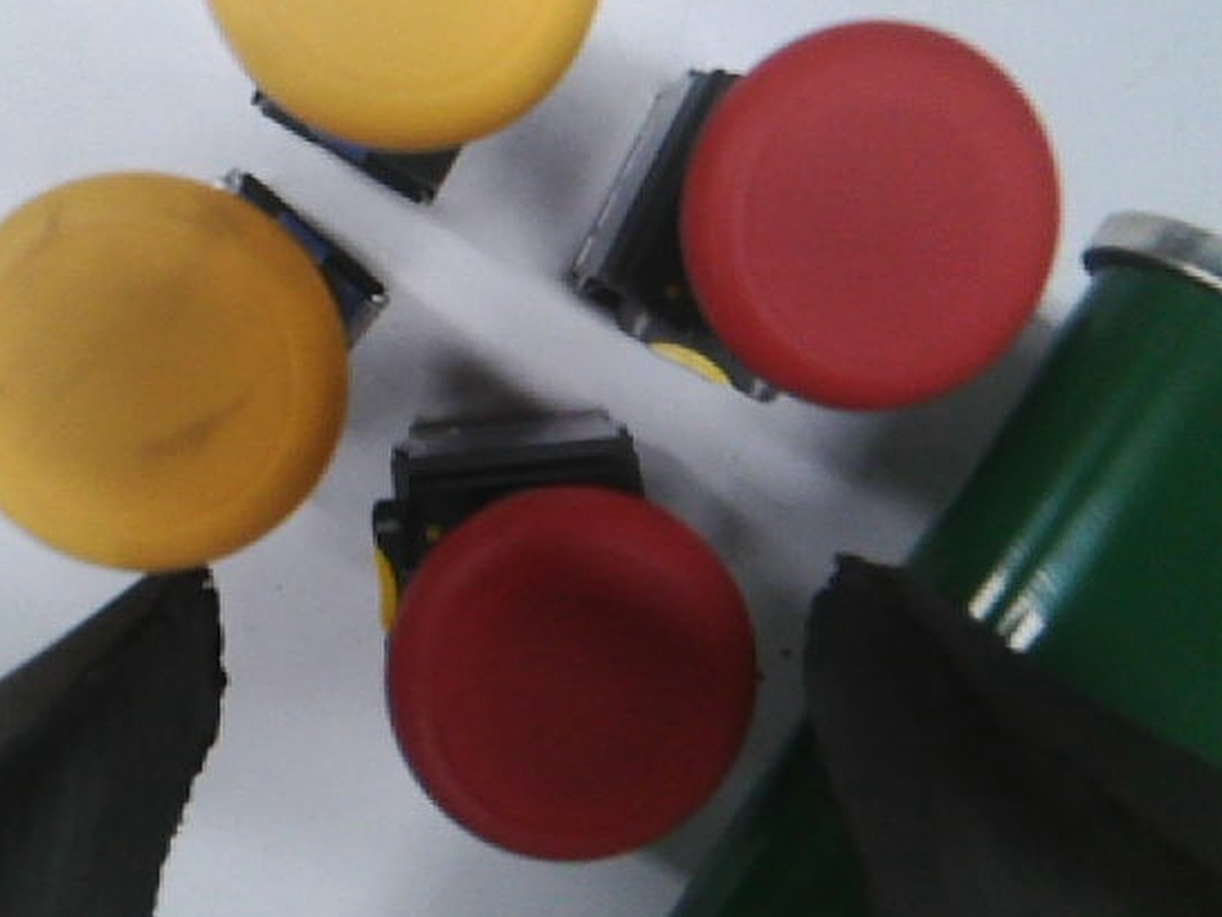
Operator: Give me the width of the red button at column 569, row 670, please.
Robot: 3.7cm
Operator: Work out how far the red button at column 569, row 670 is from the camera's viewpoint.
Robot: 11.0cm
